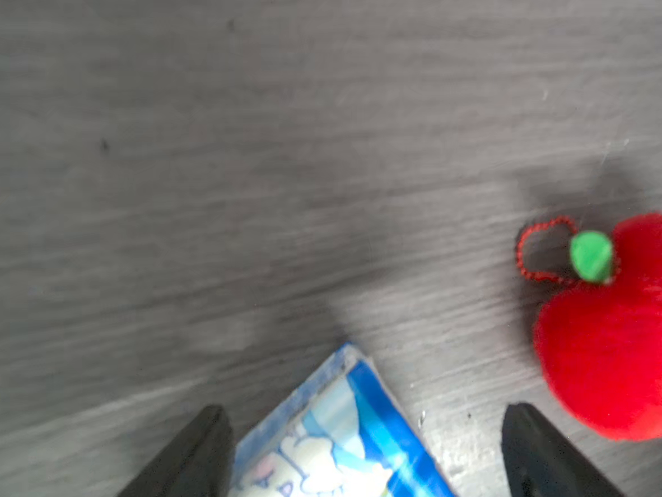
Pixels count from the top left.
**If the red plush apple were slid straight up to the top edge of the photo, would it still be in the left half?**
no

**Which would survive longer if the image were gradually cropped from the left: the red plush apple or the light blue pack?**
the red plush apple

